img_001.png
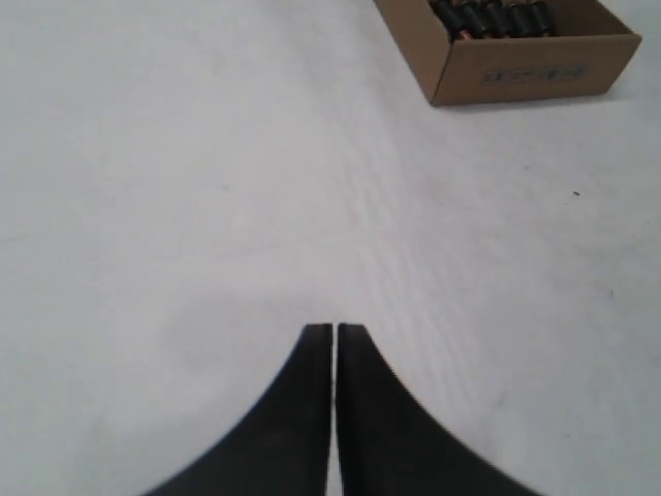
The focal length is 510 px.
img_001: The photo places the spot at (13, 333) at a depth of twenty-four centimetres.
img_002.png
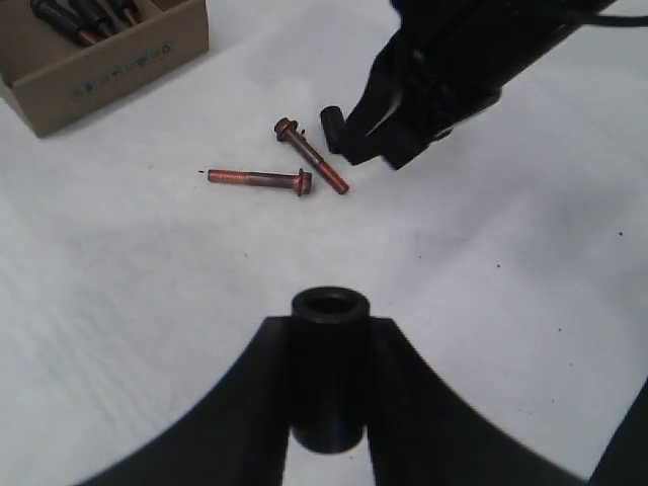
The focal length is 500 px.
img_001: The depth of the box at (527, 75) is thirty-six centimetres.
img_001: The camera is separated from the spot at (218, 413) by twenty-two centimetres.
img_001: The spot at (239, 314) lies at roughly twenty-five centimetres from the camera.
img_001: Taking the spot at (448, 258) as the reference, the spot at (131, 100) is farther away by five centimetres.
